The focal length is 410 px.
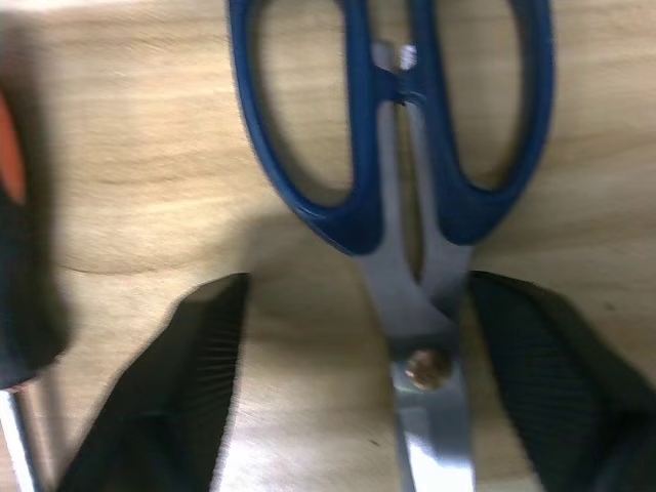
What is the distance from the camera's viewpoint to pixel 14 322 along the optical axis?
93 mm

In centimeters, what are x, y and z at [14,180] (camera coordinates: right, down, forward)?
(-7.4, -1.6, 9.4)

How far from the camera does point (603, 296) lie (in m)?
0.102

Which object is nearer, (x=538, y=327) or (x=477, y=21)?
(x=538, y=327)

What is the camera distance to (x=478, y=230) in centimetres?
9.4

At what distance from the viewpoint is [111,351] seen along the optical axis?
4.05 inches

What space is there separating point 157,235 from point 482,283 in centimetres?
8.0

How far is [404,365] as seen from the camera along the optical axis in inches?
3.82

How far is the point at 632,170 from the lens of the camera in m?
0.102

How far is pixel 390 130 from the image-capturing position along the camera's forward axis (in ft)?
0.312

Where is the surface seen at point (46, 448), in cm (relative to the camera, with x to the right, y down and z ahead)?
(-7.2, 5.1, 10.2)

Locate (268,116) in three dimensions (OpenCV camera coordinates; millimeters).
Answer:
(-15, -33, 101)

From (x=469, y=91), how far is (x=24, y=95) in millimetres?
111

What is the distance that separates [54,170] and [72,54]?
30 mm

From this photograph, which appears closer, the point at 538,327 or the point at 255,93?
the point at 538,327

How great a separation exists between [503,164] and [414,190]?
0.024m

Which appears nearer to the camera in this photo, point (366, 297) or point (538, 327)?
point (538, 327)

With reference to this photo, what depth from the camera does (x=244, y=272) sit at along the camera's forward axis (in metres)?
0.102

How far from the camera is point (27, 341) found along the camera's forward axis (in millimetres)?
95

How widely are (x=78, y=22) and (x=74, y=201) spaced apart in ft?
0.148

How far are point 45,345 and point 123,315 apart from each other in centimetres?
1.9
